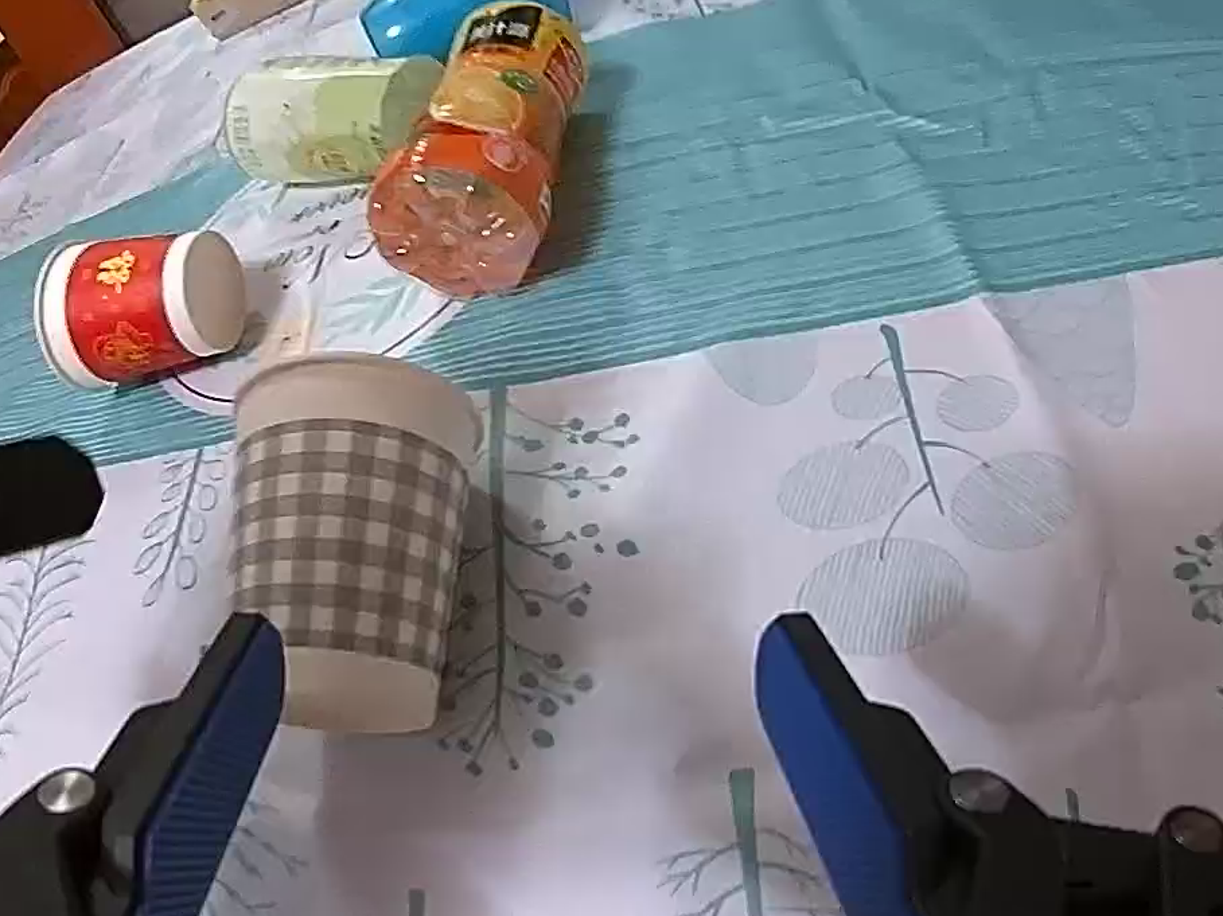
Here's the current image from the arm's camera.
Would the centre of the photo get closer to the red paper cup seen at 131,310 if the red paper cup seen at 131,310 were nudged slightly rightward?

yes

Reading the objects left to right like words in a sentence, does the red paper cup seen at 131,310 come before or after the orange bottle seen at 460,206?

before

